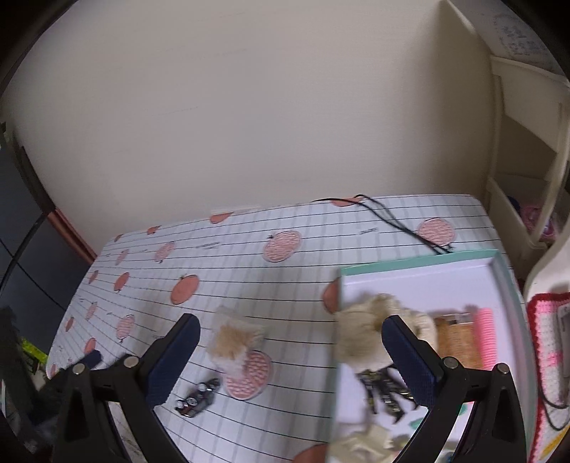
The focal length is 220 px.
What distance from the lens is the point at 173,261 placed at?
444 mm

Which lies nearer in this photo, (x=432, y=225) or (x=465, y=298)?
(x=465, y=298)

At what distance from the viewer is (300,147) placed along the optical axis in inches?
16.36

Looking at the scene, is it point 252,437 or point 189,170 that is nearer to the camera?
point 252,437

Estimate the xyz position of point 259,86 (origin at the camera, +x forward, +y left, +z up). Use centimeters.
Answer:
(32.8, 5.6, 31.4)

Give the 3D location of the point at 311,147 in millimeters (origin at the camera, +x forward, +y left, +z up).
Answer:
(411, -45, 210)

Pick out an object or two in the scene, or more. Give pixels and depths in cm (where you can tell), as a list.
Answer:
- thin black cord (395, 222)
- brown card (457, 342): 15.3 cm
- beige fluffy pompom (233, 342): 22.6 cm
- small black toy car (197, 396): 21.4 cm

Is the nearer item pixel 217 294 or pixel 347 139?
pixel 217 294

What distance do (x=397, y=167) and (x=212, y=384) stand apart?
50.1 centimetres

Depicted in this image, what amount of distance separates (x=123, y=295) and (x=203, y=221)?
28.8 cm

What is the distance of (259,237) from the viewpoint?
402mm

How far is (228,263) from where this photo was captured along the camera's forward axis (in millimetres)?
382

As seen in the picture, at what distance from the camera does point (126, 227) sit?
0.789 metres

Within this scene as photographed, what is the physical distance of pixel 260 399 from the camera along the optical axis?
8.24 inches

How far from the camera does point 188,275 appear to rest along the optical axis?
0.395m

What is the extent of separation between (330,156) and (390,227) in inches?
7.79

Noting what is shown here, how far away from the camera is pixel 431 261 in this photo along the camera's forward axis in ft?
0.759

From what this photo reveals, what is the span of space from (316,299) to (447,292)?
0.172 meters
